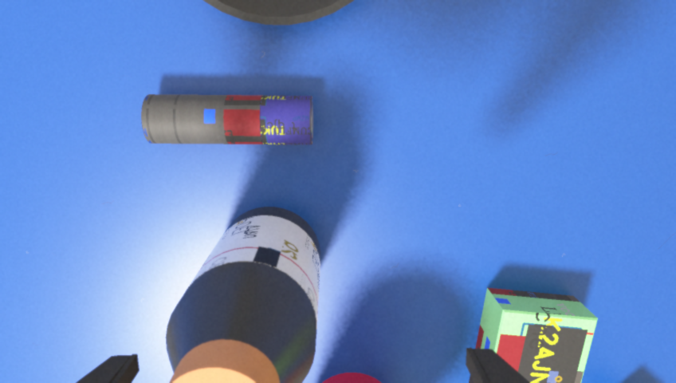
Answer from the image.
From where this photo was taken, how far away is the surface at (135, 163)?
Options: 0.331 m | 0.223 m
0.223 m
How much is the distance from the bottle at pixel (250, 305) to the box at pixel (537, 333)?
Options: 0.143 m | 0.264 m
0.143 m
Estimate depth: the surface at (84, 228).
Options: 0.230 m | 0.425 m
0.230 m
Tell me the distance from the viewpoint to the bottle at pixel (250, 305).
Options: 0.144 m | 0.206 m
0.144 m
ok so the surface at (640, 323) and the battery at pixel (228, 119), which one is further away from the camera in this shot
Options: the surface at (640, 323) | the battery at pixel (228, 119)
the surface at (640, 323)
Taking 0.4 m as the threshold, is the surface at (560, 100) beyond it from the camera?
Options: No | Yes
No
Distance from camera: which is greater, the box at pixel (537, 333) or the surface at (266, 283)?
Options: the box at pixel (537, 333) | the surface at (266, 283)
the box at pixel (537, 333)
